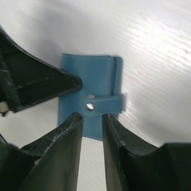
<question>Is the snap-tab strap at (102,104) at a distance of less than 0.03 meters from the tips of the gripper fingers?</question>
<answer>No</answer>
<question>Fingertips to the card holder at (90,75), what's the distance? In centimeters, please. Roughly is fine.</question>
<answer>roughly 8 centimeters</answer>
